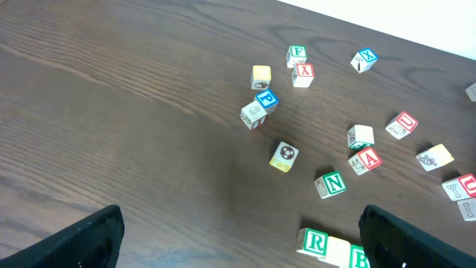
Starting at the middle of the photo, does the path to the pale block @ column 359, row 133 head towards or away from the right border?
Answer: Towards.
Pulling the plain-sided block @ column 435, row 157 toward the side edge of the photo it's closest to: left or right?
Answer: Right.
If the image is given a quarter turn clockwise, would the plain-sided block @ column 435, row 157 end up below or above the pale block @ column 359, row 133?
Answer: Below.
